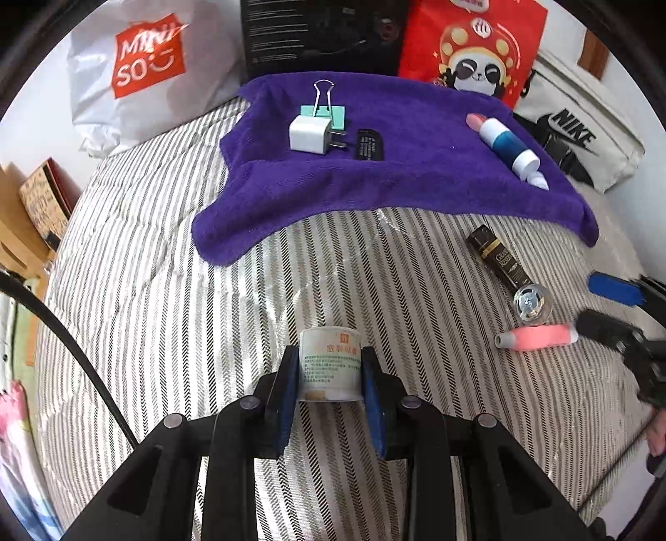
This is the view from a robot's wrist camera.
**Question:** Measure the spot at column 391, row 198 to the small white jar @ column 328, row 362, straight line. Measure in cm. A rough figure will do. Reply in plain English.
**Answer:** A straight line from the spot at column 391, row 198 to the small white jar @ column 328, row 362 would be 12 centimeters long.

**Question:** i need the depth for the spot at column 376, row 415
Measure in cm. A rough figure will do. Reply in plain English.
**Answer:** The estimated depth of the spot at column 376, row 415 from the camera is 8 centimeters.

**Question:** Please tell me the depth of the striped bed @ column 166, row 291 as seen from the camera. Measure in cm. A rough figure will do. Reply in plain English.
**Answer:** The camera sees the striped bed @ column 166, row 291 at a depth of 14 centimeters.

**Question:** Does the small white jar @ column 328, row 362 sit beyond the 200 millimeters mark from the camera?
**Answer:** nope

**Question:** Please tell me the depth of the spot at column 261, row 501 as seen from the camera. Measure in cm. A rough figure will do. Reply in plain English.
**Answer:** The depth of the spot at column 261, row 501 is 9 centimeters.

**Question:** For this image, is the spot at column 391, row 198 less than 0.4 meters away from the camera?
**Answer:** yep

